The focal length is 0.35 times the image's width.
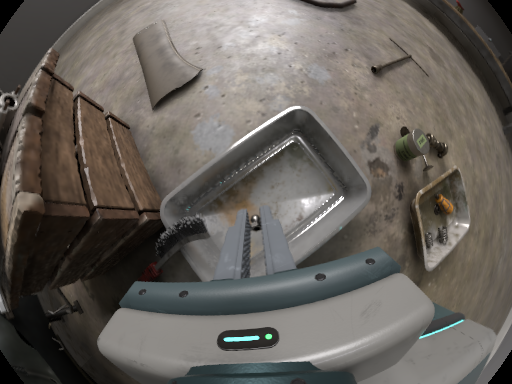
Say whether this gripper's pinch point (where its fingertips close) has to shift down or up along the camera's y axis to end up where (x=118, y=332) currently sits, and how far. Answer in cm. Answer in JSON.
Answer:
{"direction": "down", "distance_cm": 2.5}

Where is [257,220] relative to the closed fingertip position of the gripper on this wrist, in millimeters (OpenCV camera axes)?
(3, 4, -3)

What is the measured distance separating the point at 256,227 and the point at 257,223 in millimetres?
12

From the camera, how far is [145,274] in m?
0.262

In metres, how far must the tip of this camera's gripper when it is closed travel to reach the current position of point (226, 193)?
0.109

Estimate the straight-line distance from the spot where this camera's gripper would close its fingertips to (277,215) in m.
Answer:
0.094

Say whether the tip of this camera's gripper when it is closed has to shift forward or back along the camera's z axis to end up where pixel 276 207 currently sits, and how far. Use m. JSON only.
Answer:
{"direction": "forward", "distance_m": 0.089}

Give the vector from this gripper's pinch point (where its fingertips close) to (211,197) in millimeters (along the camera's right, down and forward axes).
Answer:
(-74, -19, 94)

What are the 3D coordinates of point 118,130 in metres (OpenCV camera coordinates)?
(-0.269, -0.120, 0.269)

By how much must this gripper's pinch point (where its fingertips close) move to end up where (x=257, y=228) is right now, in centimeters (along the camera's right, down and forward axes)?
(0.3, 1.3, 0.0)

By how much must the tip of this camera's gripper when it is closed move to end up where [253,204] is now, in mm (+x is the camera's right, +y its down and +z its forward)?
(-3, -8, 91)

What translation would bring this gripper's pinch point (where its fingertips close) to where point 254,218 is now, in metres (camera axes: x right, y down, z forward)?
(-0.001, 0.001, -0.003)

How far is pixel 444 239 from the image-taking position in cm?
25.8

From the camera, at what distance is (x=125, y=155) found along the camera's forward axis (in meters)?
0.256

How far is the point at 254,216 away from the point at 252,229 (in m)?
0.015

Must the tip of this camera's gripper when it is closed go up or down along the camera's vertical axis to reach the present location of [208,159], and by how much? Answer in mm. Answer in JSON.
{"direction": "up", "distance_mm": 87}

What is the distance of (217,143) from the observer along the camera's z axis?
0.315 meters

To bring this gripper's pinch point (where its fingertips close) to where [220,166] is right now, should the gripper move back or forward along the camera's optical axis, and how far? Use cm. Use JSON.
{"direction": "forward", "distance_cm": 6.4}

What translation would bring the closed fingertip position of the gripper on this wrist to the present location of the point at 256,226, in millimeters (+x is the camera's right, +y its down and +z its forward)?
(2, 9, -9)
